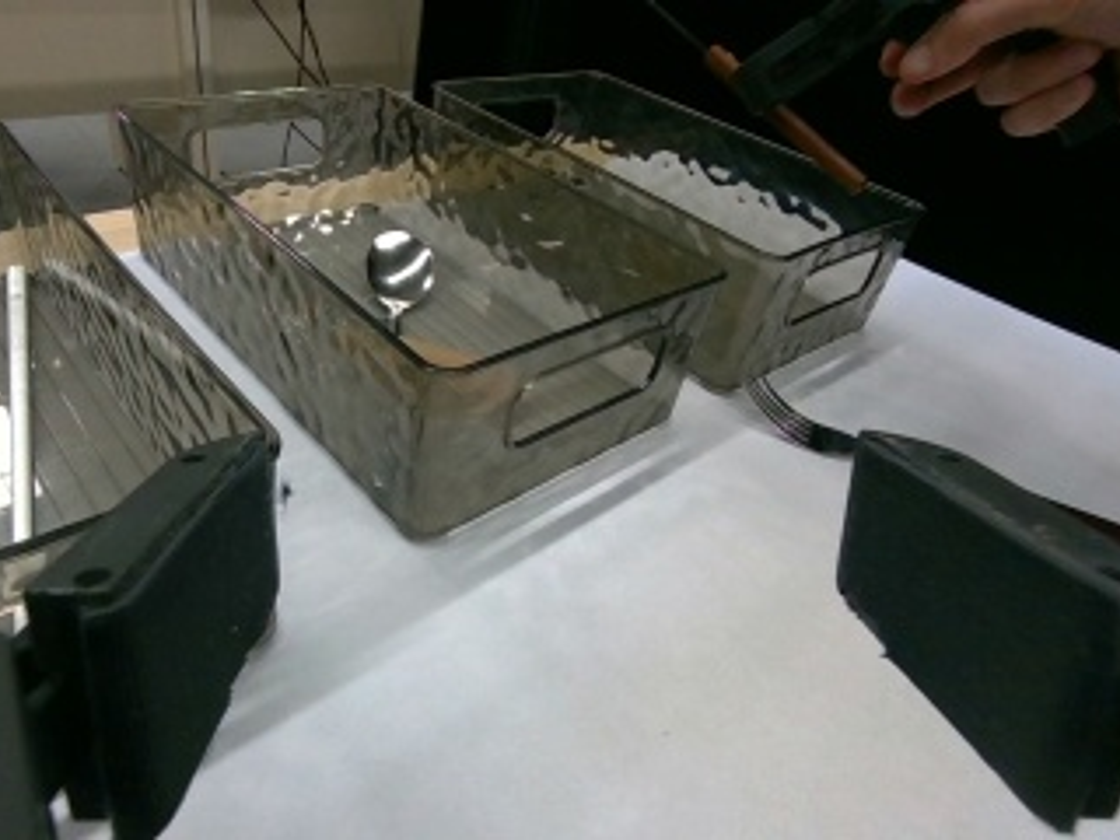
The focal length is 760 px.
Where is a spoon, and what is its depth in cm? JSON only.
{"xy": [400, 257], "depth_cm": 38.8}
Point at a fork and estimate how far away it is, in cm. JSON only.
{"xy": [824, 439], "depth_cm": 35.3}
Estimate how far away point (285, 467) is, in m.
0.29
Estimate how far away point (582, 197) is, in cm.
35.5
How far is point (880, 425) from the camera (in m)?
0.38
